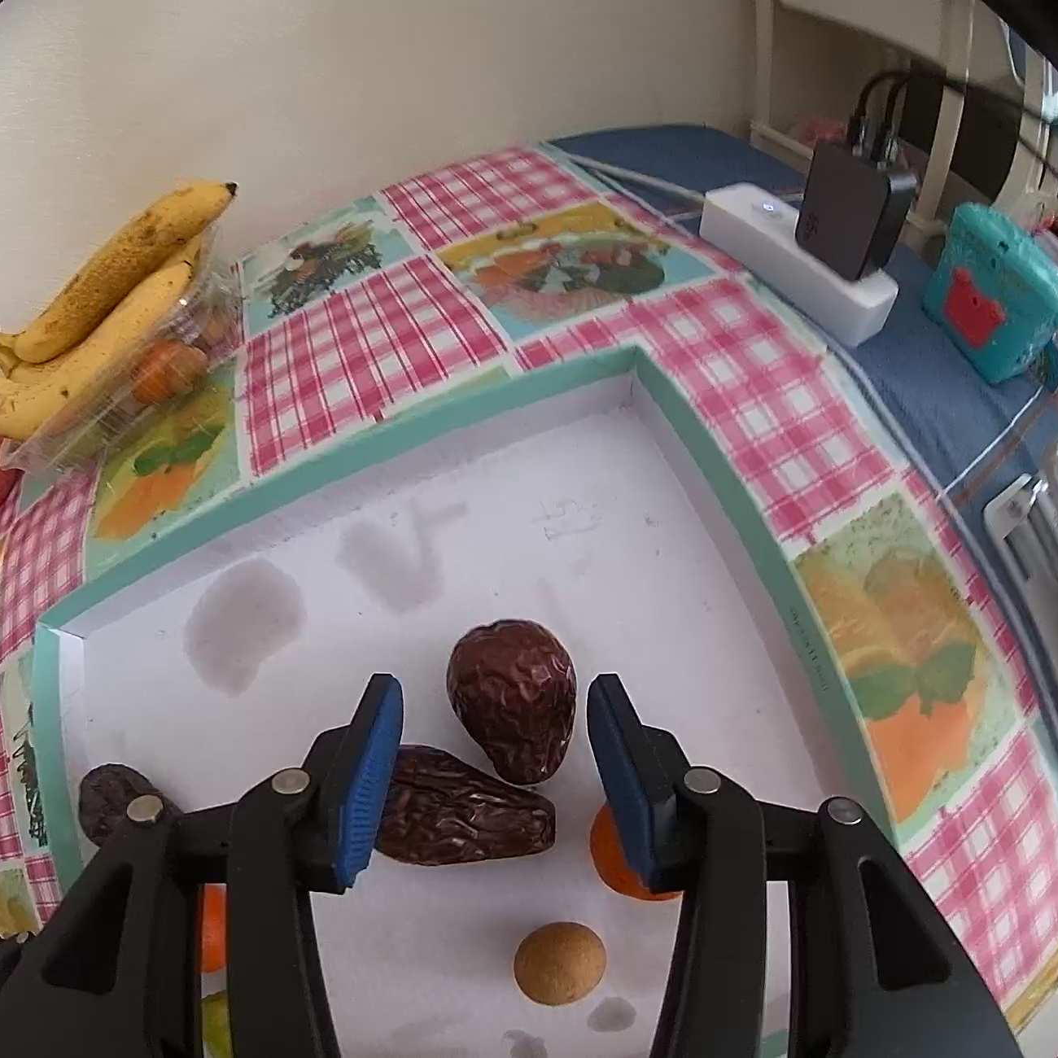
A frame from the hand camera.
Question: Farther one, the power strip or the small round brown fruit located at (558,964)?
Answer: the power strip

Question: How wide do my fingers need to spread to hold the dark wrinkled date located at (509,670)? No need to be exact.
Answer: 31 millimetres

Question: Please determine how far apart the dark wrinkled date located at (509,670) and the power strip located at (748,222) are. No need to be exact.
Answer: 244 millimetres

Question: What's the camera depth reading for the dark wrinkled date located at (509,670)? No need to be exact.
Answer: 116 millimetres

